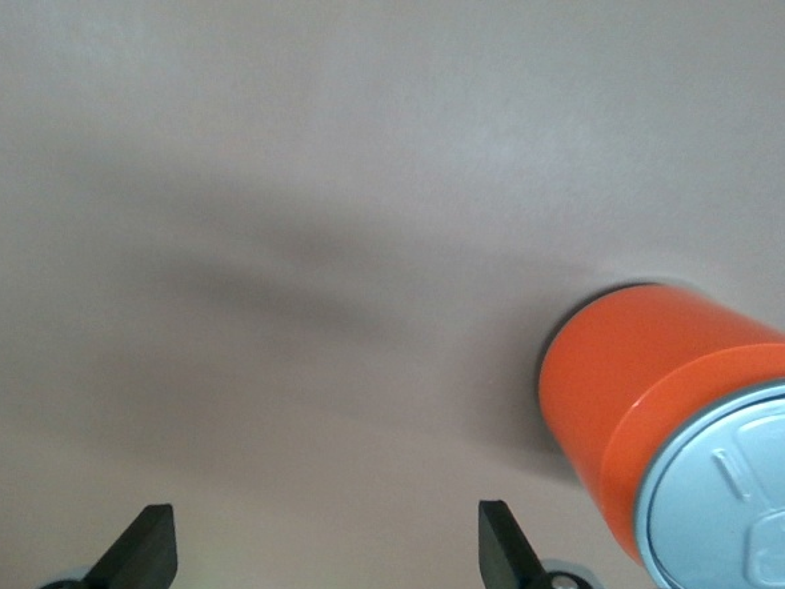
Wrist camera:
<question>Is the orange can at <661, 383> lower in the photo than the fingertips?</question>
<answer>no</answer>
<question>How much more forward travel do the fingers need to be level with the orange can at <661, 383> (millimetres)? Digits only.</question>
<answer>146</answer>
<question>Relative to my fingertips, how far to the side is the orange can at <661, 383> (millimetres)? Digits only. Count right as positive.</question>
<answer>194</answer>
